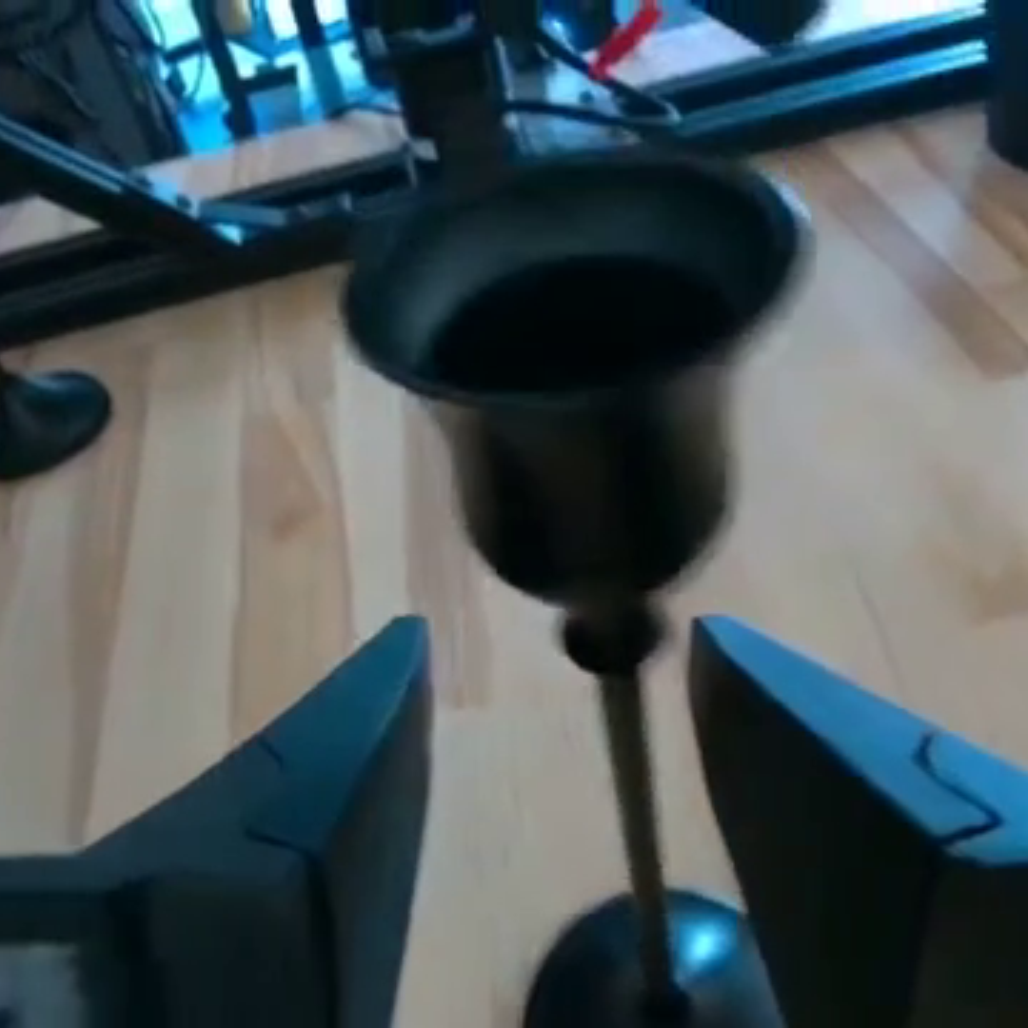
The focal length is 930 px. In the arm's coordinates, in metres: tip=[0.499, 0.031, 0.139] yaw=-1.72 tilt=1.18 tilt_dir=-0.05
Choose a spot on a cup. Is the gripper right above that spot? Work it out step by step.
Cup: at (578, 315)
Spot straight below the gripper: (581, 663)
Offset right in the image ≈ 0.007 m
Offset up in the image ≈ -0.002 m
Image right, in the arm's axes = (cos(yaw), sin(yaw)) = (cos(-1.72), sin(-1.72)) = (-0.149, -0.989)
Image up, in the arm's axes = (-sin(yaw), cos(yaw)) = (0.989, -0.149)
Move = offset right × image right + offset up × image up = 0.007 × (-0.149, -0.989) + (-0.002) × (0.989, -0.149) = (-0.003, -0.007) m
Goal = tip + move = (0.499, 0.031) + (-0.003, -0.007) = (0.496, 0.024) m
Distance to move = √((-0.003)² + (-0.007)²) = 0.008 m
Lined up (within 0.02 m)? 0.008 < 0.02, so yes
